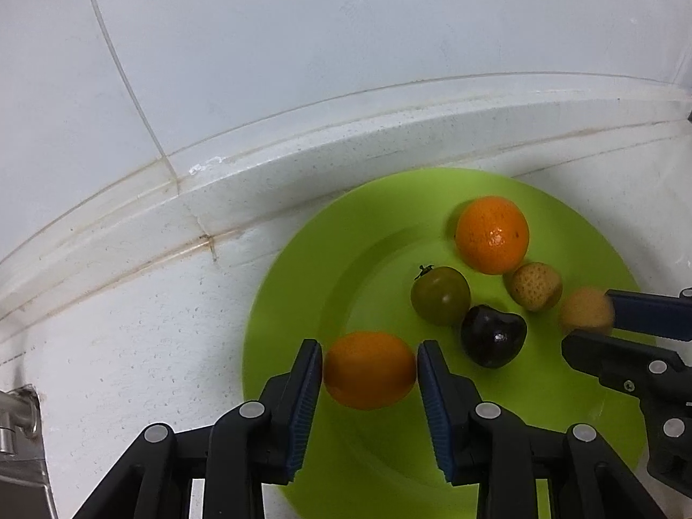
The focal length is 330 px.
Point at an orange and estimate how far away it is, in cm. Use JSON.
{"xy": [368, 369], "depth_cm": 10.7}
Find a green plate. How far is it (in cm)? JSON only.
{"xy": [371, 488], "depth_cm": 11.3}
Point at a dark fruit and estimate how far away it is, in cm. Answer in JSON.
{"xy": [494, 336], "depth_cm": 13.1}
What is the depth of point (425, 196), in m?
0.185
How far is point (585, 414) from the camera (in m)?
0.126
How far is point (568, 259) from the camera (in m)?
0.166
